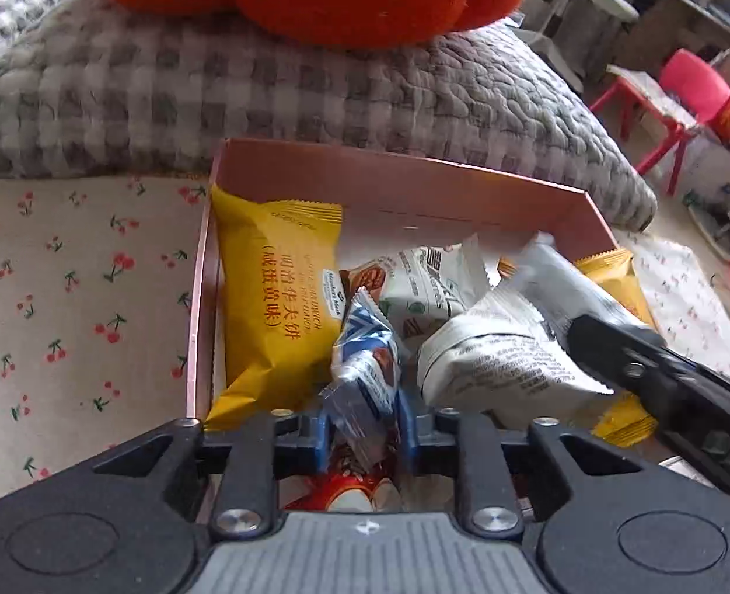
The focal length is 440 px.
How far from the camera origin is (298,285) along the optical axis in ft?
0.542

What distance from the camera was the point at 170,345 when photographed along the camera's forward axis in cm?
18.3

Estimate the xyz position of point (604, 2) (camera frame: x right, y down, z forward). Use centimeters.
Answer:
(86.2, -105.4, 111.6)

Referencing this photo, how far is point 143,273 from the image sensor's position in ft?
0.648

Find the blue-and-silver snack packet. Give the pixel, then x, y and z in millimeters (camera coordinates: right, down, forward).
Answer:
(366,363), at (1, 21, 136)

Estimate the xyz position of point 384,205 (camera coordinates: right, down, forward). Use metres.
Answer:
(0.012, -0.054, 0.255)

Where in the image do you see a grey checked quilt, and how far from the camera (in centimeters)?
(194, 82), 21.6 centimeters

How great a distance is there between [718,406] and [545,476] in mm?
48

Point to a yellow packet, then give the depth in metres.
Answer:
(276, 298), 0.159 metres

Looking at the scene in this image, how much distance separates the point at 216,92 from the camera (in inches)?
8.76

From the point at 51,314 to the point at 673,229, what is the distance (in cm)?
148.1

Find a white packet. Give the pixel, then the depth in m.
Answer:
[428, 281], 0.182 m

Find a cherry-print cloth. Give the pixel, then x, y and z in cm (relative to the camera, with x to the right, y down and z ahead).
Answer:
(37,304), at (-16.3, 0.4, 17.1)

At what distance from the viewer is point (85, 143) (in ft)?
0.670

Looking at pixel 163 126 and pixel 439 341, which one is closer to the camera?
pixel 439 341

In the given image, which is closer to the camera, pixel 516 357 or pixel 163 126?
pixel 516 357

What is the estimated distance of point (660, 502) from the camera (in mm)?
57

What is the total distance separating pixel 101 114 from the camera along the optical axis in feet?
0.653

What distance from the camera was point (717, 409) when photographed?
0.246ft

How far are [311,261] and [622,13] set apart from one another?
1.745 m

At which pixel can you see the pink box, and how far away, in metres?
[404,181], 0.246 metres

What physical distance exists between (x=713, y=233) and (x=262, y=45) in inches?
63.75

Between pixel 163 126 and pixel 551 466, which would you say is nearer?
pixel 551 466
